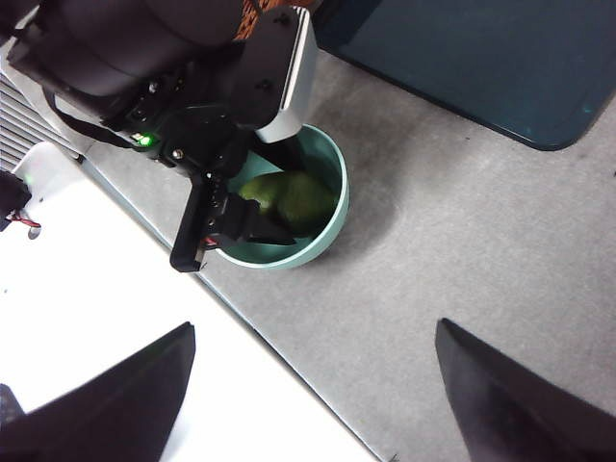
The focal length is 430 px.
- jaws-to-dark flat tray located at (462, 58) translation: Right: 122 millimeters, up: 74 millimeters, forward: 287 millimeters
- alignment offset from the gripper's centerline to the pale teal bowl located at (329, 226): Right: 9 millimeters, down: 31 millimeters
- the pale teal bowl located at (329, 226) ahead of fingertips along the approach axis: 167 millimeters
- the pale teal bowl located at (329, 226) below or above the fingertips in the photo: Above
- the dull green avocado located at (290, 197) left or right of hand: Left
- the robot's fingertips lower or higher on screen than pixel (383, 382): Higher
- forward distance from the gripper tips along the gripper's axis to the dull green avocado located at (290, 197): 195 millimeters
